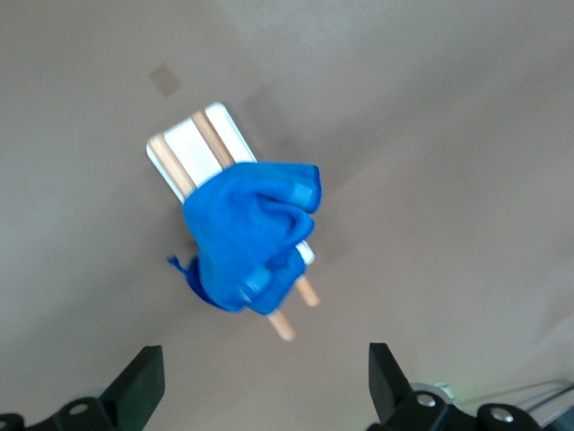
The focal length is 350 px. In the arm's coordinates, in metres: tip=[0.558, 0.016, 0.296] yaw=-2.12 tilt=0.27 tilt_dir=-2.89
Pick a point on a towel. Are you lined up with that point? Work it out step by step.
Towel: at (250, 238)
Where the gripper would land: (244, 246)
Error right in the image ≈ 0.006 m
Error up in the image ≈ 0.007 m
Image right, in the arm's axes = (cos(yaw), sin(yaw)) = (cos(-2.12), sin(-2.12)) = (-0.522, -0.853)
Image up, in the arm's axes = (-sin(yaw), cos(yaw)) = (0.853, -0.522)
Move = error right × image right + error up × image up = 0.006 × (-0.522, -0.853) + 0.007 × (0.853, -0.522) = (0.003, -0.009) m
New position = tip + move = (0.558, 0.016) + (0.003, -0.009) = (0.561, 0.007) m
Length of the move = √(0.003² + (-0.009)²) = 0.009 m
Lined up (within 0.02 m)? 0.009 < 0.02, so yes
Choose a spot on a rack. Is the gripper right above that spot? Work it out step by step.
Rack: at (190, 144)
Where the gripper would land: (244, 246)
Error right in the image ≈ -0.048 m
Error up in the image ≈ 0.080 m
Image right, in the arm's axes = (cos(yaw), sin(yaw)) = (cos(-2.12), sin(-2.12)) = (-0.522, -0.853)
Image up, in the arm's axes = (-sin(yaw), cos(yaw)) = (0.853, -0.522)
Move = error right × image right + error up × image up = -0.048 × (-0.522, -0.853) + 0.080 × (0.853, -0.522) = (0.093, -0.001) m
New position = tip + move = (0.558, 0.016) + (0.093, -0.001) = (0.651, 0.015) m
Length of the move = √(0.093² + (-0.001)²) = 0.093 m
Lined up (within 0.02 m)? 0.093 ≥ 0.02, so no
